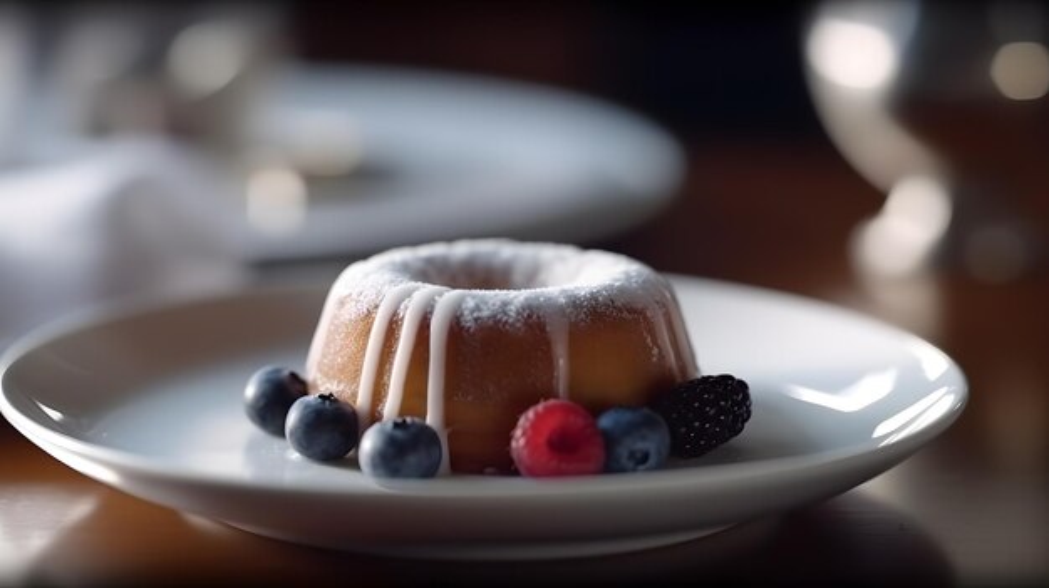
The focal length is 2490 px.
- I need the actual distance from the mini bundt cake located at column 496, row 337 to the berry garnish located at column 704, row 412, not the on-screen one. No need to be exact. Write numbers in words.
- two inches
- Check whether the width of the berry garnish located at column 704, row 412 is under 1.5 inches. Return a boolean.
- true
- Quick question, how long is the mini bundt cake? No need to be exact. Write numbers in words.
- three inches
- Let me know the depth of the blueberry located at column 399, row 449. No need to be exact. Write numbers in words.
- twenty inches
